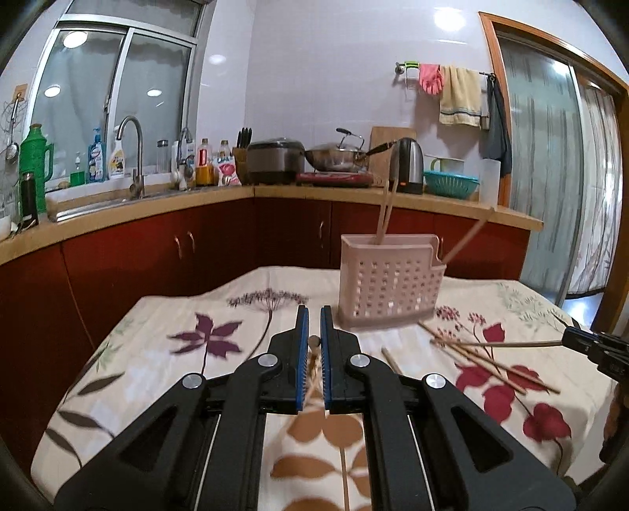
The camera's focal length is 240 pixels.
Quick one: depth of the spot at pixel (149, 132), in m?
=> 1.065 metres
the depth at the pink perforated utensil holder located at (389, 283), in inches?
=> 14.1 inches
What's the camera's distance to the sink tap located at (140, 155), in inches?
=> 32.6 inches
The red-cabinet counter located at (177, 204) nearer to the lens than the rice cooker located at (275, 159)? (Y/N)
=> Y
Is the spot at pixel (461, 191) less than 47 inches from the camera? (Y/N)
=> Y
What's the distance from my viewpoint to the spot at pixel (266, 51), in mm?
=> 1311 millimetres
